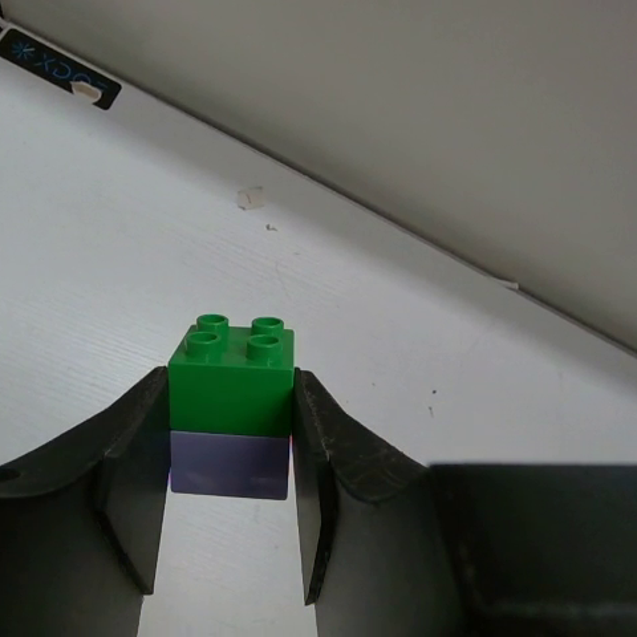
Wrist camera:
the green brick near column 230, row 374 grip opening (centimetres) = 3.1
Euclidean the green brick near column 230, row 374–the purple brick near column 210, row 463 (centimetres) = 2.6
sensor-to-purple brick near column 210, row 463 distance (centimetres) = 13.7
